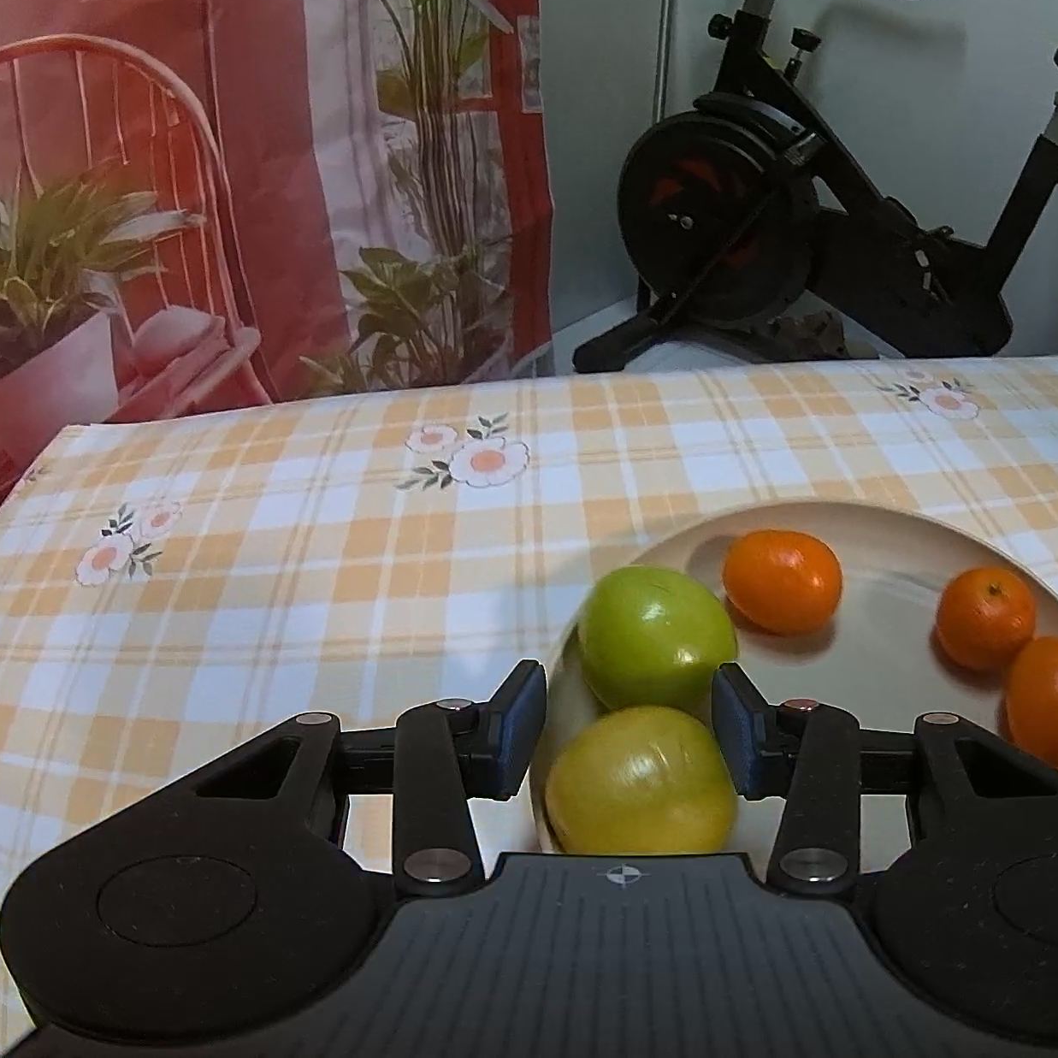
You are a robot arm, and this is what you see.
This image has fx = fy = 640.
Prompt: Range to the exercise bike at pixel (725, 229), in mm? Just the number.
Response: 1146

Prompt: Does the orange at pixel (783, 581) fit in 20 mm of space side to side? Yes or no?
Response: no

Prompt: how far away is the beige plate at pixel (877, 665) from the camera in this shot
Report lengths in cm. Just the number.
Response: 20.7

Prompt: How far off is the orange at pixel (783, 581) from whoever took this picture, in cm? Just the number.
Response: 20.2

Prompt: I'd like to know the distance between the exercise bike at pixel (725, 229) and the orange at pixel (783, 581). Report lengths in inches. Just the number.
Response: 44.3

